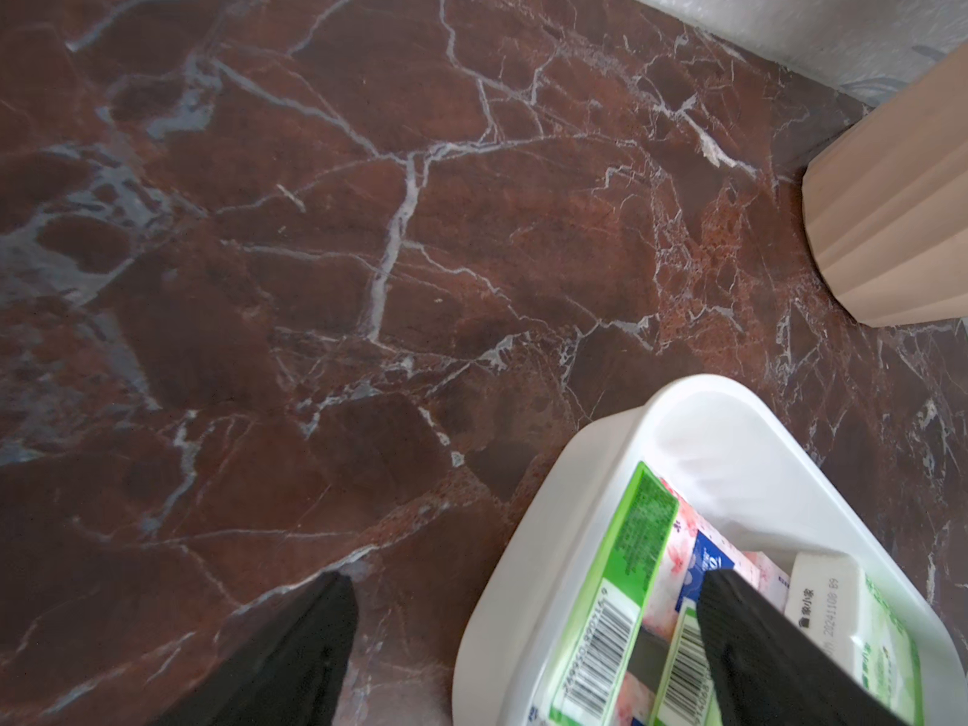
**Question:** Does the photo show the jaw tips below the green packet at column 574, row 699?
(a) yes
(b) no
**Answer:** (b) no

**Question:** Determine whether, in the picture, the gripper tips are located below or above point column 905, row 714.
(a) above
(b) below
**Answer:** (a) above

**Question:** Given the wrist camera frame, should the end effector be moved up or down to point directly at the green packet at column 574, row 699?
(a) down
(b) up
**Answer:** (a) down

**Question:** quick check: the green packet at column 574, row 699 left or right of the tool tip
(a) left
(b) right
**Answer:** (b) right

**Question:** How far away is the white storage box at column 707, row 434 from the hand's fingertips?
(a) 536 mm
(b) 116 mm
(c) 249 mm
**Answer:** (b) 116 mm

